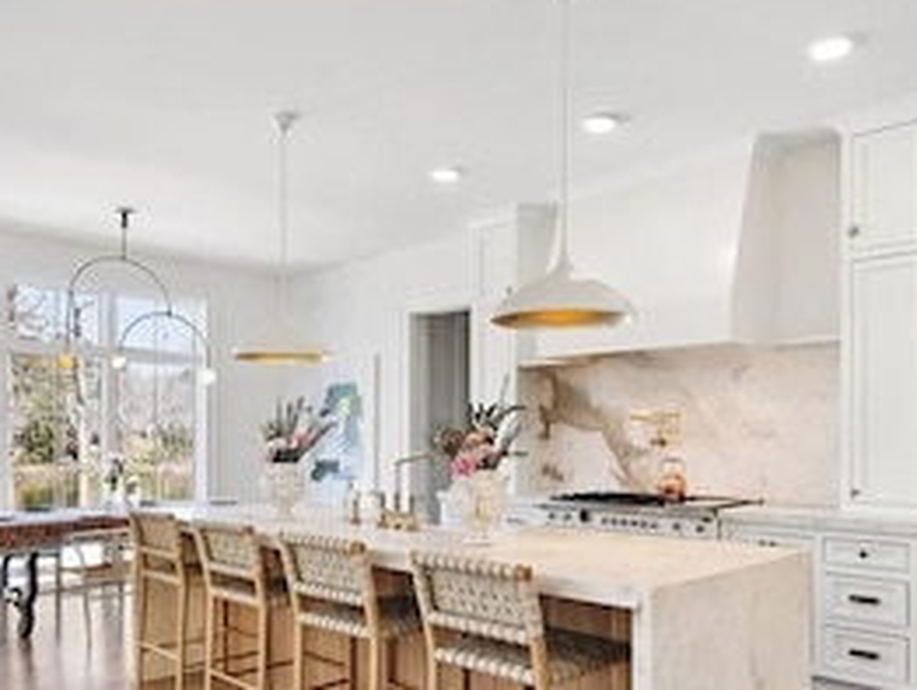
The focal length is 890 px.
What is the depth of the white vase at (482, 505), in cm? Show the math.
Edges: (484, 470), (485, 540)
Physical size ≈ 24.2 cm
Apparent size = √((485 - 484)² + (540 - 470)²) = 70 px
Distance from the camera = focal length · physical size / apparent size = 890 · 24.2 / 70 = 307.7 cm
